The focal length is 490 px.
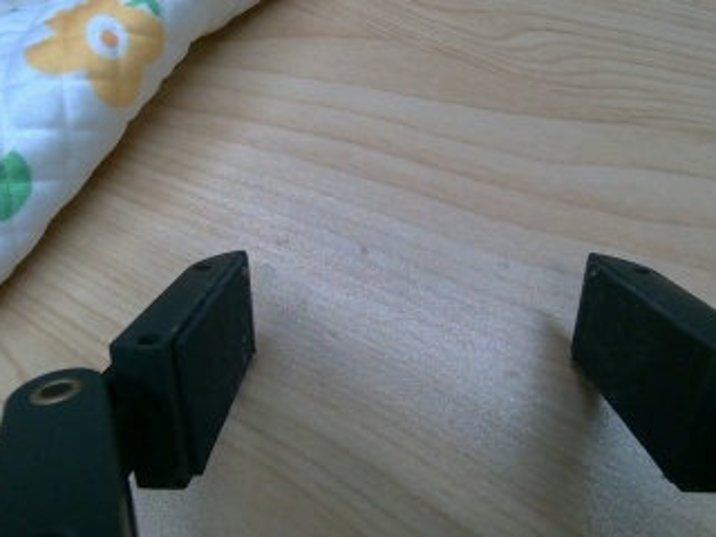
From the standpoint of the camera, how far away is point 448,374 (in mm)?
101

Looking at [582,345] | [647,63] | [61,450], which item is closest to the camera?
[61,450]

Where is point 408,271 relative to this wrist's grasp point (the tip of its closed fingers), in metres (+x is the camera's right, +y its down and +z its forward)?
(-0.001, -0.008, 0.000)

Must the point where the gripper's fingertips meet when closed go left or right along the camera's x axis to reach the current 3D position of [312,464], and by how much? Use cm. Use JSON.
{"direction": "left", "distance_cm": 2.2}

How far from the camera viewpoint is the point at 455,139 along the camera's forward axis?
0.13 meters

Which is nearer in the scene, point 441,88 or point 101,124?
point 101,124

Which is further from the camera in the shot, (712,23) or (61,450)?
(712,23)

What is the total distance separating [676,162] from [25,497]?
147 mm

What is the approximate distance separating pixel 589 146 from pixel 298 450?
10.5cm

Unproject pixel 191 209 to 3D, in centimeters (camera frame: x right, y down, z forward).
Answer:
(-4.1, -1.5, 12.2)

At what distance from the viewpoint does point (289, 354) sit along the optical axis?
0.342 feet

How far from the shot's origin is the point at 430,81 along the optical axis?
0.458ft

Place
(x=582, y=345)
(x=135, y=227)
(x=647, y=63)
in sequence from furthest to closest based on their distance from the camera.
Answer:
(x=647, y=63) > (x=135, y=227) > (x=582, y=345)

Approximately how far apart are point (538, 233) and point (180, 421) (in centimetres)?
8.9

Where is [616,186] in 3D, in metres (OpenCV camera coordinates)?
(0.066, -0.021, 0.121)

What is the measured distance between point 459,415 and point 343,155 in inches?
2.80

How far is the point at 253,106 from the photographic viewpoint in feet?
0.45

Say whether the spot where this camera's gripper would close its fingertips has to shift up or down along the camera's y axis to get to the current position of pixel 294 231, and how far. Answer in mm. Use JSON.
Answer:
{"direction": "up", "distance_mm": 17}

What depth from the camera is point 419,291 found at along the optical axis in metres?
0.11

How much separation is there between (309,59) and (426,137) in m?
0.04

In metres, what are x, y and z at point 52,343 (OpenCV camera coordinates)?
(-0.066, 0.016, 0.107)

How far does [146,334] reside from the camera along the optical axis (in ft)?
0.20

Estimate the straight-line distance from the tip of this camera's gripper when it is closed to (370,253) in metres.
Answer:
0.02

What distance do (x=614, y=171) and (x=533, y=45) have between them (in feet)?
0.16

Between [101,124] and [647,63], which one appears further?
[647,63]

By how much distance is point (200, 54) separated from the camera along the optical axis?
14.7cm

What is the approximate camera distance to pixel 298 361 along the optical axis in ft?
0.34
